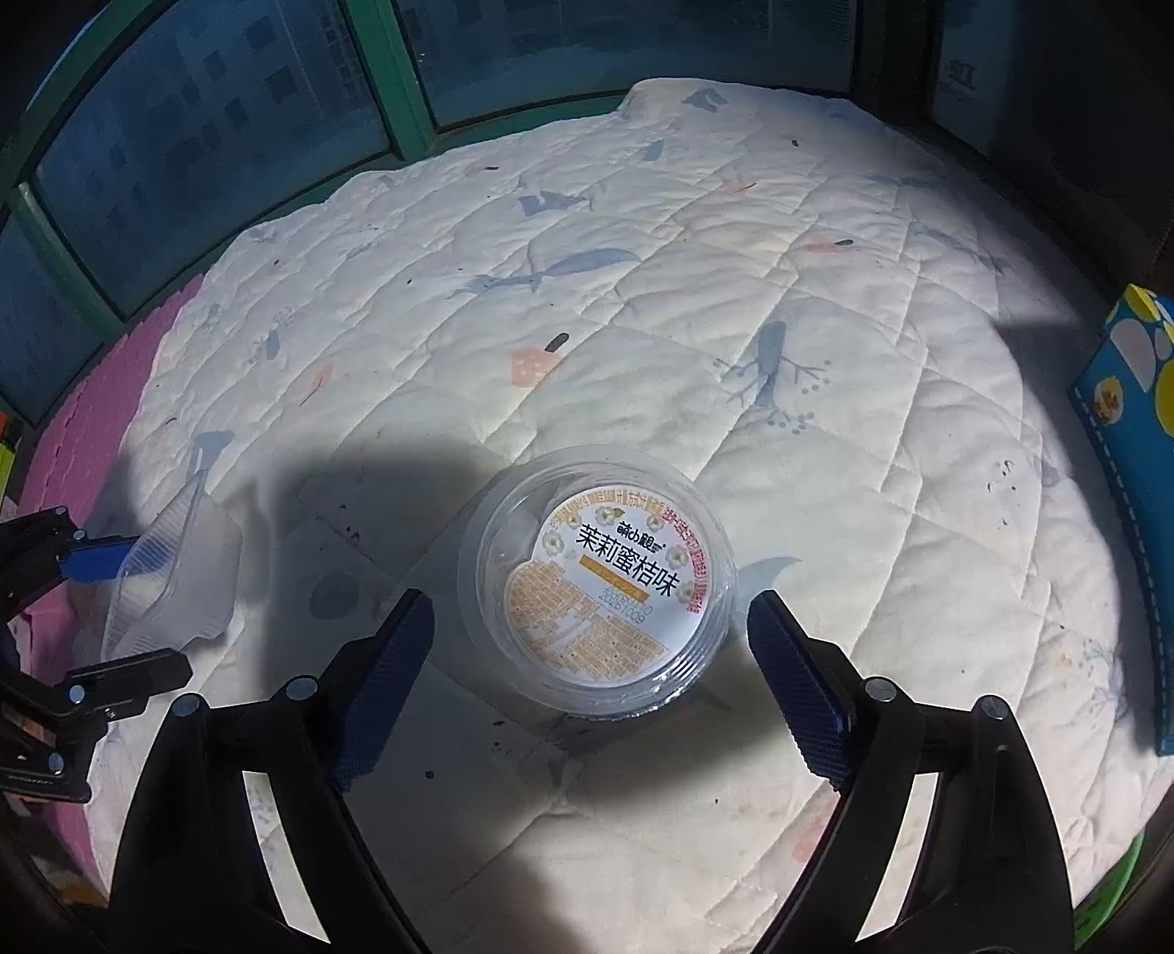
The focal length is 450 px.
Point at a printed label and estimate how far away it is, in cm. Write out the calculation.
Pixel: (650, 571)
Opposite edges: (558, 674), (667, 501)
Size in pixels = sqrt((667 - 558)**2 + (674 - 501)**2) = 204 px
Physical size ~ 4.9 cm
Depth = focal length * physical size / size in pixels = 450 * 4.9 / 204 = 10.8 cm
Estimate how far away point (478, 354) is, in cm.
20.3
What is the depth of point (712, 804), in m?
0.102
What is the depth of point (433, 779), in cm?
11.5
